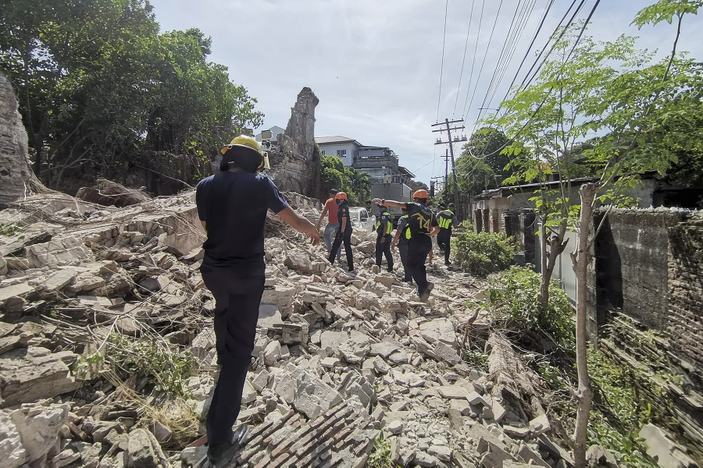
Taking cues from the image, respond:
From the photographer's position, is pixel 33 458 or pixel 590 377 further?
pixel 590 377

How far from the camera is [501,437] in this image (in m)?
2.46

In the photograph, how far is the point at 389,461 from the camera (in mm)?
2117

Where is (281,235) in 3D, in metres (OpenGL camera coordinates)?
(-1.63, -0.05, -8.05)

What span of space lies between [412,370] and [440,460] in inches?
41.4

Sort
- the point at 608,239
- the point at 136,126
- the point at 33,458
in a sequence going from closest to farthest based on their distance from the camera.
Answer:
the point at 33,458, the point at 608,239, the point at 136,126

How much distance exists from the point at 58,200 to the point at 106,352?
5.02 metres

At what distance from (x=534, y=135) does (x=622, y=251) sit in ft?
7.55

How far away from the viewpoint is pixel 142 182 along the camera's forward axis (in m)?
14.5

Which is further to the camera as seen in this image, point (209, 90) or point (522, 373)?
point (209, 90)

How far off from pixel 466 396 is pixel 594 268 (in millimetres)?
3517

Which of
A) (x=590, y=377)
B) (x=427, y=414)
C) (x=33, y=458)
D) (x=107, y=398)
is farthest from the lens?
(x=590, y=377)

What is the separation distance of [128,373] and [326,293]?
7.40 ft

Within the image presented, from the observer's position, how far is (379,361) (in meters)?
3.22

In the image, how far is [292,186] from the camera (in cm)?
2486

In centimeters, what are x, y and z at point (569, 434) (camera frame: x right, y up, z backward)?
(188, -173, -298)

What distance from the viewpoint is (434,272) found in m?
8.52

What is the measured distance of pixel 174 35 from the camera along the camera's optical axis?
1387cm

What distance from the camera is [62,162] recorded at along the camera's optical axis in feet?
41.0

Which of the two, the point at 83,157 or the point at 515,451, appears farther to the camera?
the point at 83,157

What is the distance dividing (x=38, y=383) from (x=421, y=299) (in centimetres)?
428

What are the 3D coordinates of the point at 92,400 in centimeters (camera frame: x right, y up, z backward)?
(-163, -105, -218)

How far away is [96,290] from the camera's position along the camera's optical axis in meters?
3.20
